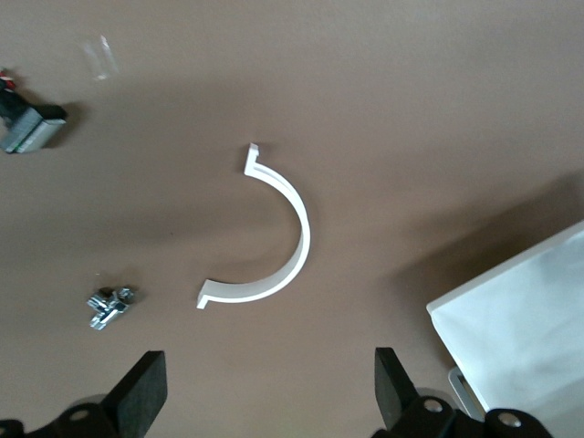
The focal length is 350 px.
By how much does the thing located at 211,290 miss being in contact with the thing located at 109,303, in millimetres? 77 mm
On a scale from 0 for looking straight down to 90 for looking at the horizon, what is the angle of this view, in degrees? 26°
